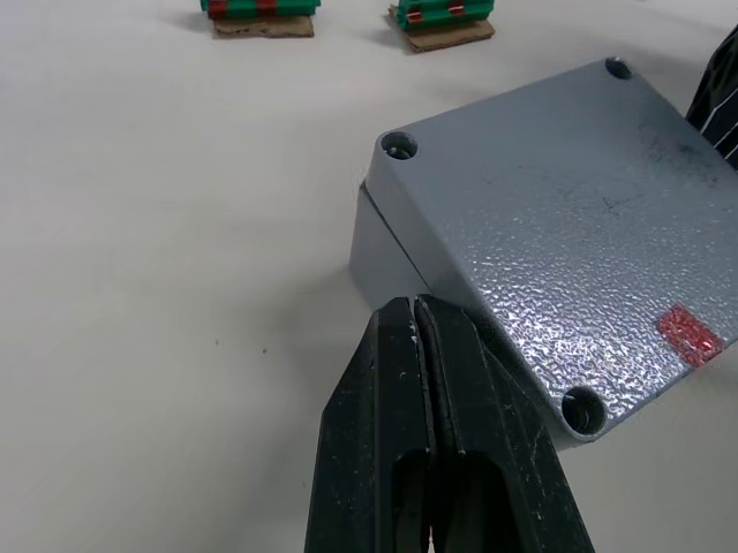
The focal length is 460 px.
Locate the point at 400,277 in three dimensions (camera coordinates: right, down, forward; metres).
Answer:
(0.008, 0.001, 0.108)

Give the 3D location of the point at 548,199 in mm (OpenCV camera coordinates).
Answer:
(39, -16, 97)

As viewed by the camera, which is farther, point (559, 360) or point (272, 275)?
point (272, 275)

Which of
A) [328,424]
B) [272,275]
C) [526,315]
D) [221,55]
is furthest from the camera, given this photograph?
[221,55]

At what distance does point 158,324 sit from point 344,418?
0.081 m

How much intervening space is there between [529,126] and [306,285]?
0.075 metres

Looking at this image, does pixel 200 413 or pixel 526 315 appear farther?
pixel 200 413

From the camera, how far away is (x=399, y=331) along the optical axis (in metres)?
0.082

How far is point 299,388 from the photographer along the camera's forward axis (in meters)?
0.122

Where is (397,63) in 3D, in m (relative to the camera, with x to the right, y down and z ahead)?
(0.012, -0.088, 0.192)

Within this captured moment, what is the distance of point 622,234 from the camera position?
95 mm

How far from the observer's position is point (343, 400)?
0.222 ft

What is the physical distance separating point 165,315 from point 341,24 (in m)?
0.147

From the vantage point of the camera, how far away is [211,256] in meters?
0.136

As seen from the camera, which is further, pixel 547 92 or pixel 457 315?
pixel 547 92

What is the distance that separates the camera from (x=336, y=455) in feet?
0.195

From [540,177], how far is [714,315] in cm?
4.4

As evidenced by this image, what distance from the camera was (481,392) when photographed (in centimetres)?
6.7

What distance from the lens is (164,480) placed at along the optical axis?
108 mm

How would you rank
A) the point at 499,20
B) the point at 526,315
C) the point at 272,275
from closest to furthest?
the point at 526,315 → the point at 272,275 → the point at 499,20

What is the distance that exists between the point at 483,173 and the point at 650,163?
44 millimetres

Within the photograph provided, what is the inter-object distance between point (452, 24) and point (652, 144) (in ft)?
0.416

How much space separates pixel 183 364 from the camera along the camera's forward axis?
0.120 m
